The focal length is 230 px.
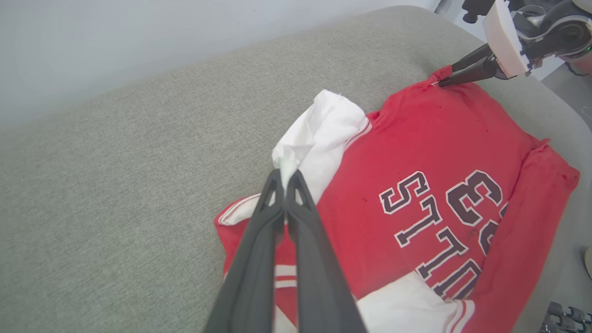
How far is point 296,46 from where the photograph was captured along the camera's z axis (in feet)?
1.224

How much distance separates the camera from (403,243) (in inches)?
8.47

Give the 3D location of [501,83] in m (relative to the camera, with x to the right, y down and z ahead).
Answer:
(0.367, -0.148, 0.387)

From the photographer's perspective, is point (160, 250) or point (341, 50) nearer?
point (160, 250)

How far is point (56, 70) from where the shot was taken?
345 millimetres

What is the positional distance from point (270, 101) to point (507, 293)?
316 mm

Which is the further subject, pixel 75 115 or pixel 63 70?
pixel 63 70

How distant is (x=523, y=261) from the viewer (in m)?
0.223

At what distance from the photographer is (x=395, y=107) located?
29.6 cm

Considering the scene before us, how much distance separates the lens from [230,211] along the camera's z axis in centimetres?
20.4

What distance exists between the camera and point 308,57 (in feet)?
1.156

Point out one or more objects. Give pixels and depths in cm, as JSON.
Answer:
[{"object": "pale wall", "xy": [139, 35], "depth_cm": 38.2}, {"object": "grey cushion", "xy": [115, 184], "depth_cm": 21.2}]

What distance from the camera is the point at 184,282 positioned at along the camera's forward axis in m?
0.179

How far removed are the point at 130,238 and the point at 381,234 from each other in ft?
0.720

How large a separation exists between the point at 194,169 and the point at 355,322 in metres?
0.212

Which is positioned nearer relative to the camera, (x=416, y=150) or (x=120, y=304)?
(x=120, y=304)

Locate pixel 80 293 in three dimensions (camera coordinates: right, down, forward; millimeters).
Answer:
(-163, 96, 166)

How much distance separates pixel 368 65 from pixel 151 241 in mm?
361
